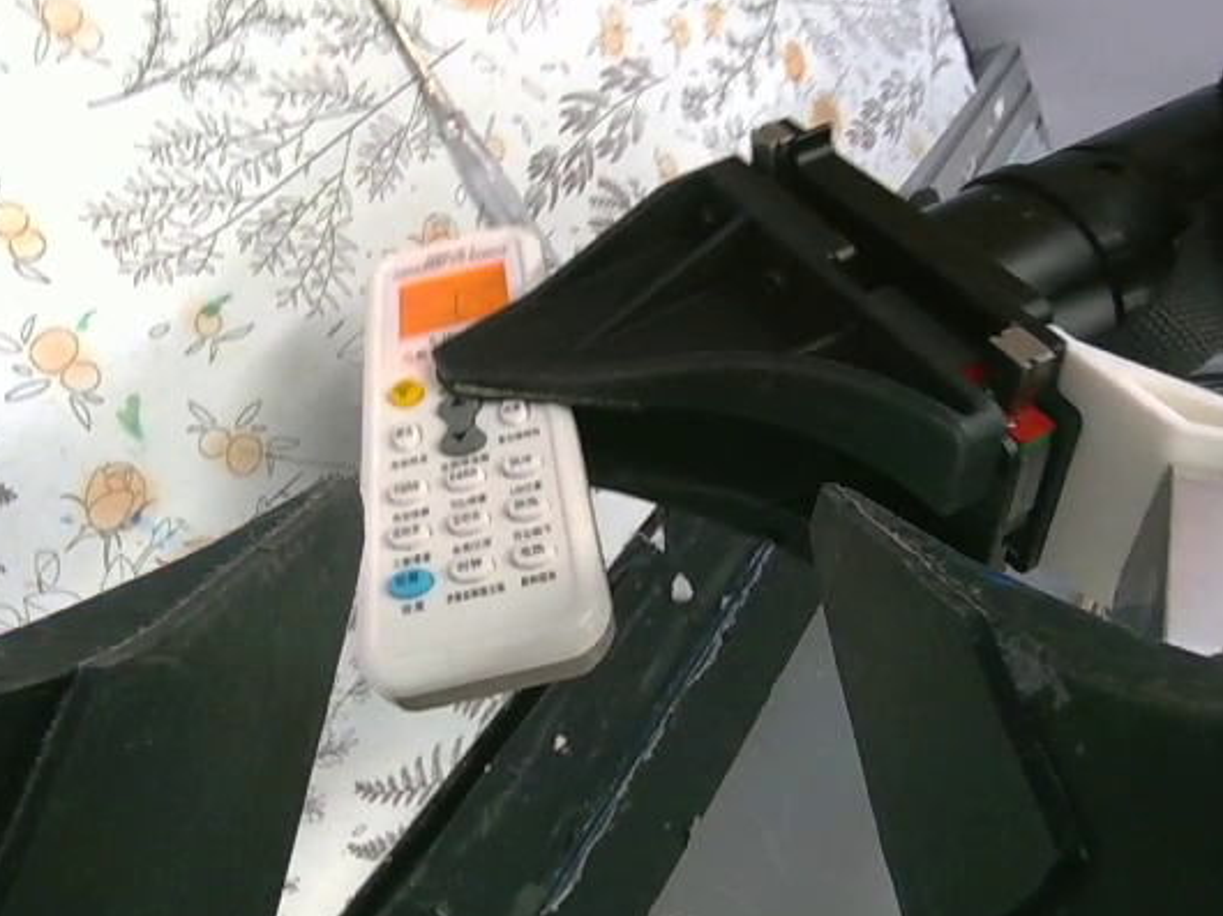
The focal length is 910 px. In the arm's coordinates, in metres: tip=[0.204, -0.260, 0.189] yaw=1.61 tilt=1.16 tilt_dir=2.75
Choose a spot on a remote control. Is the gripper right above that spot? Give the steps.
Remote control: at (483, 589)
Where the gripper would land: (423, 501)
Error right in the picture ≈ 0.002 m
Error up in the picture ≈ -0.016 m
Picture right, in the arm's axes = (cos(yaw), sin(yaw)) = (cos(1.61), sin(1.61)) = (-0.039, 0.999)
Picture up, in the arm's axes = (-sin(yaw), cos(yaw)) = (-0.999, -0.039)
Move = error right * picture right + error up * picture up = 0.002 * (-0.039, 0.999) + (-0.016) * (-0.999, -0.039) = (0.016, 0.003) m
New position = tip + move = (0.204, -0.260) + (0.016, 0.003) = (0.220, -0.257) m
Distance to move = sqrt(0.016^2 + 0.003^2) = 0.016 m
Lined up (within 0.02 m)? 0.016 < 0.02, so yes
